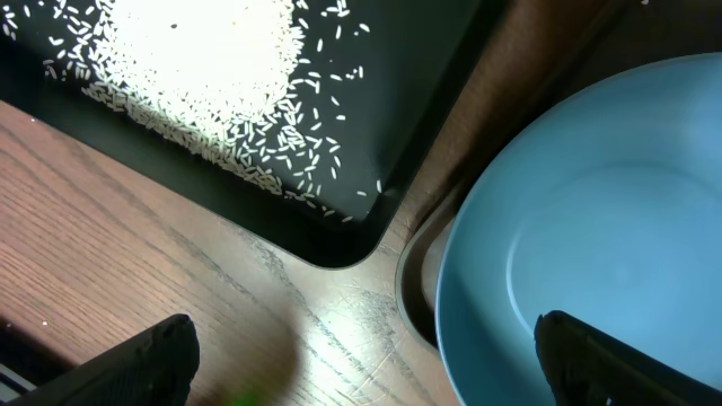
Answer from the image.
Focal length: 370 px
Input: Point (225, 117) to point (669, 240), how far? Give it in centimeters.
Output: It's about 24.4 centimeters.
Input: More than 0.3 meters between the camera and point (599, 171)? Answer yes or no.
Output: No.
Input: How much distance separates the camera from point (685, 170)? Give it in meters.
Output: Point (685, 170) sits about 0.177 meters away.
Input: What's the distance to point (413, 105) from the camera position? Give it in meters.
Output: The depth is 0.191 meters.
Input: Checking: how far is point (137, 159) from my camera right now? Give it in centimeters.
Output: Maybe 19.6 centimeters.
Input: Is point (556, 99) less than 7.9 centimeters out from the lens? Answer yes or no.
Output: No.
